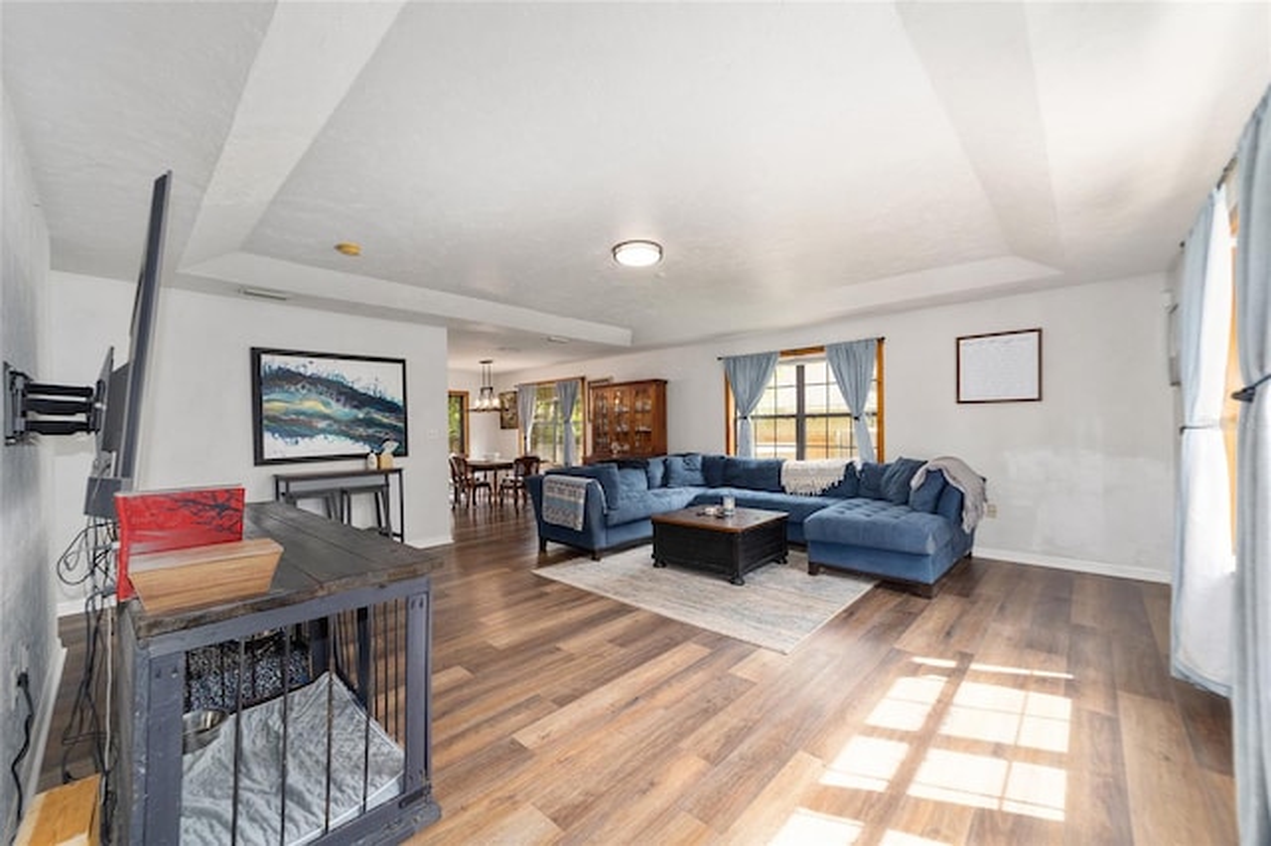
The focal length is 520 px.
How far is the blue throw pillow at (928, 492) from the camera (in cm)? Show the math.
Edges: (936, 470), (919, 512)
Physical size ≈ 36.7 cm
Size in pixels = √((936 - 919)² + (512 - 470)²) = 45 px
Depth = focal length · physical size / size in pixels = 520 · 36.7 / 45 = 424.1 cm
